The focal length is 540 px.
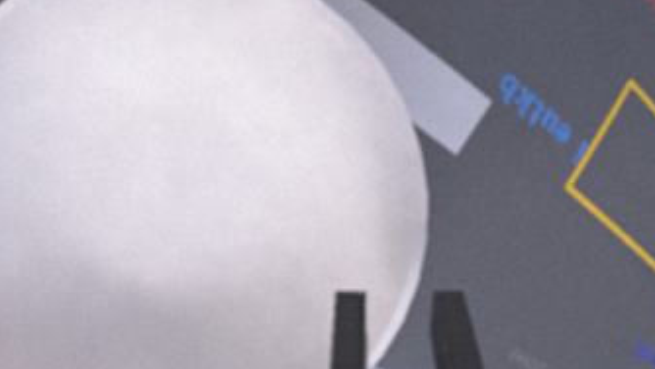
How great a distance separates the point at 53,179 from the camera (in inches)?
5.70

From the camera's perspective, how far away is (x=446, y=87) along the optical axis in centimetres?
16.4

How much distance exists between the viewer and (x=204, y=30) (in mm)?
135

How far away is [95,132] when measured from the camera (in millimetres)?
145

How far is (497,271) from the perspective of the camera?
0.595ft

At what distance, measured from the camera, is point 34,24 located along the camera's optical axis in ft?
0.375

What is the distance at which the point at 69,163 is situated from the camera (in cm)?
14.5

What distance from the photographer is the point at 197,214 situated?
0.509ft

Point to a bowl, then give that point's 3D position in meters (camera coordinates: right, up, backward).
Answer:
(167, 197), at (-0.047, -0.004, -0.153)
